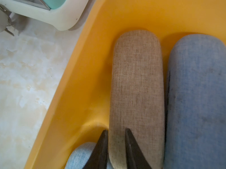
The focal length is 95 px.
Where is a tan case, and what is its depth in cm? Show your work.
Location: (137, 87)
Opposite edges: (110, 99), (164, 99)
Size in the image = 164 - 110 = 54 px
Physical size ~ 5.8 cm
Depth = focal length * physical size / size in the image = 95 * 5.8 / 54 = 10.2 cm
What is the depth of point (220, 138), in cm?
8.2
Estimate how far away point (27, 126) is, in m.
0.161
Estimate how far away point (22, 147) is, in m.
0.157
